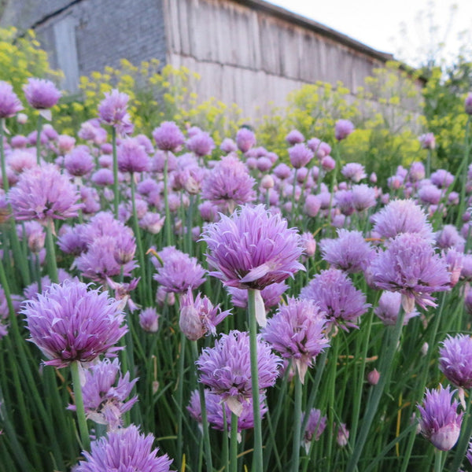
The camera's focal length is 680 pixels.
[request] How far from the camera would you say the chive flower globe at column 74, row 322 is?
[reply] Somewhere near 228 mm.
[request] What's the grasp width for the chive flower globe at column 74, row 322?
[reply] Just about 34 mm.
